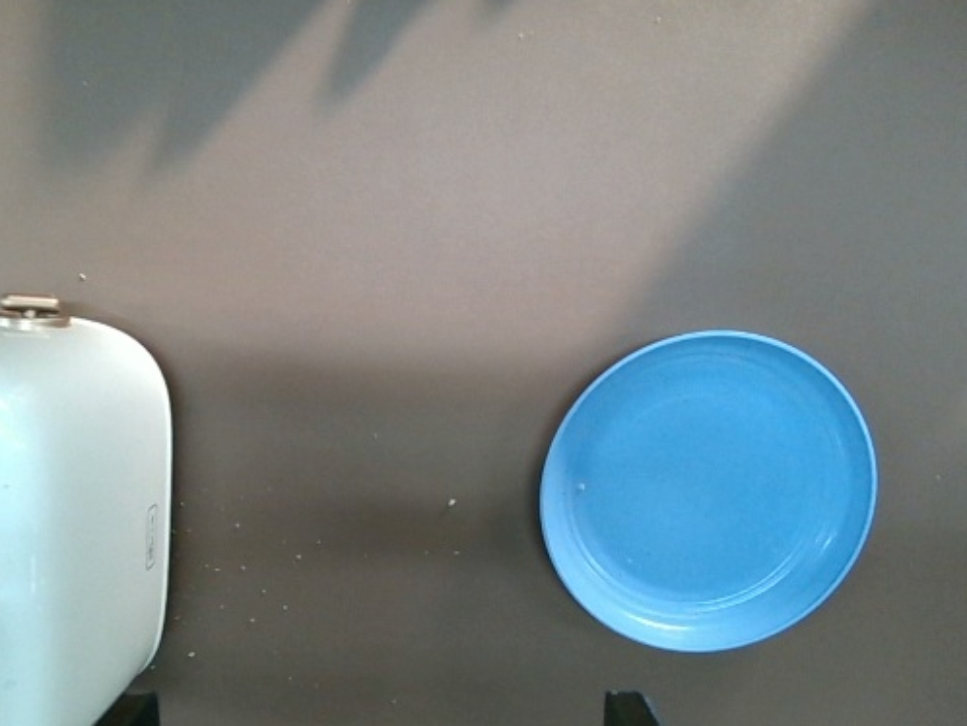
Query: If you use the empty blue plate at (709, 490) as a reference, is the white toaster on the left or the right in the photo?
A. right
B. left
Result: B
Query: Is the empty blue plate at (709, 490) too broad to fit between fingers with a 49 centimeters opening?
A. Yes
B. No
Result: B
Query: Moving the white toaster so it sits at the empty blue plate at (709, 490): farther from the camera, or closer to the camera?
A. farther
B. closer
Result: A
